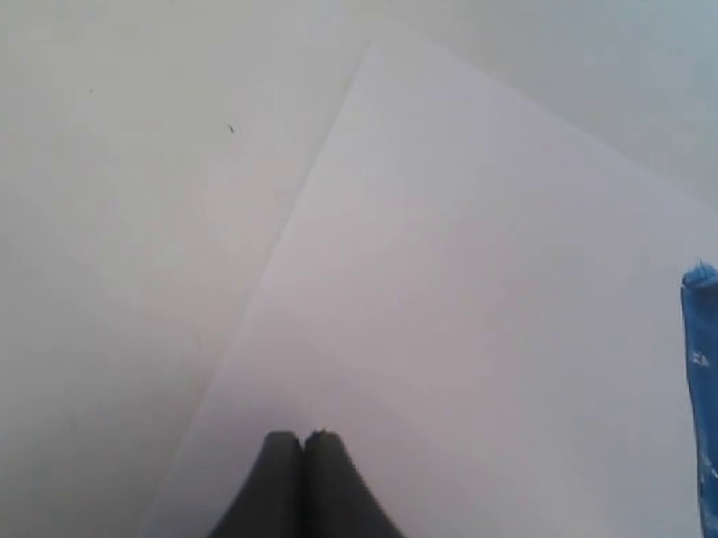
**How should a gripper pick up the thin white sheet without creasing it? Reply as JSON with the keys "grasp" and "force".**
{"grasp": "pinch it by an edge or corner", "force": "gentle"}

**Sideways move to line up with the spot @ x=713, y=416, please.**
For the fingers to line up with the spot @ x=713, y=416, the hand should shift 104 mm right.

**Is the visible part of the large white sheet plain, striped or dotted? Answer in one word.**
Plain

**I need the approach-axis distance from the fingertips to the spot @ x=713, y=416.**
Depth-wise, along the approach, the spot @ x=713, y=416 lies in front of the fingers by 51 mm.

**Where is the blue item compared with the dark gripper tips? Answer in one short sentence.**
The blue item is to the right of the gripper tips.

